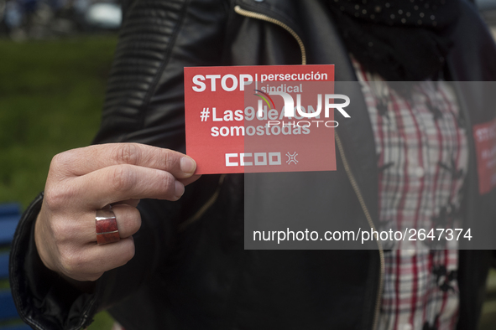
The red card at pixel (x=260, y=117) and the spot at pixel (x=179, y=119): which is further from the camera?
the spot at pixel (x=179, y=119)
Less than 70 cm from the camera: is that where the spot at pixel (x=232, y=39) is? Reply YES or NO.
YES
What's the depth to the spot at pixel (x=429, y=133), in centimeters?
46.0 cm
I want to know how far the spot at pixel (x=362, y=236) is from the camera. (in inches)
16.8 in
